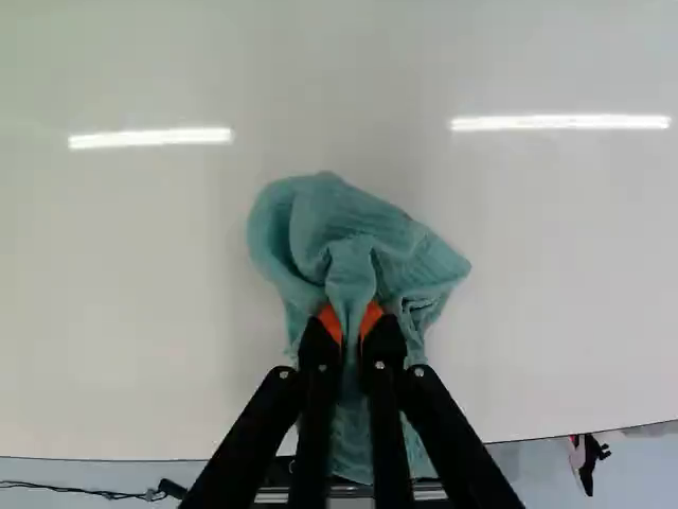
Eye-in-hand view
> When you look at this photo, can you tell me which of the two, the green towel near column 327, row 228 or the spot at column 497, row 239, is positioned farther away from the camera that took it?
the spot at column 497, row 239
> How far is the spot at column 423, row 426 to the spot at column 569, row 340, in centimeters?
20.0 cm
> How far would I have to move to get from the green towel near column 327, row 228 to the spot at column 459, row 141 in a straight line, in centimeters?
13.0 cm
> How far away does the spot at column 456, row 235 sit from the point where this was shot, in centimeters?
21.2 cm
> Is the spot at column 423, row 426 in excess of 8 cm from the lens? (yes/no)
yes
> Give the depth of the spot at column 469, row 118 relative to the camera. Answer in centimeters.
20.3 cm
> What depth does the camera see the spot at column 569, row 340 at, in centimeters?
22.3 cm
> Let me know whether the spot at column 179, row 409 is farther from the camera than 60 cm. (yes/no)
no
